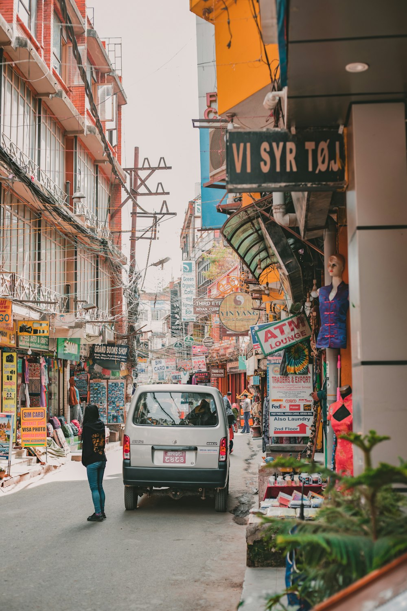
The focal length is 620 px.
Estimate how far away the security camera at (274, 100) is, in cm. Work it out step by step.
Endpoints: (282, 90), (268, 110)
Real span ≈ 22.9 cm
Span in the image = sqrt((282 - 268)^2 + (110 - 90)^2) = 24 px
Depth = focal length * real span / span in the image = 620 * 22.9 / 24 = 591.6 cm
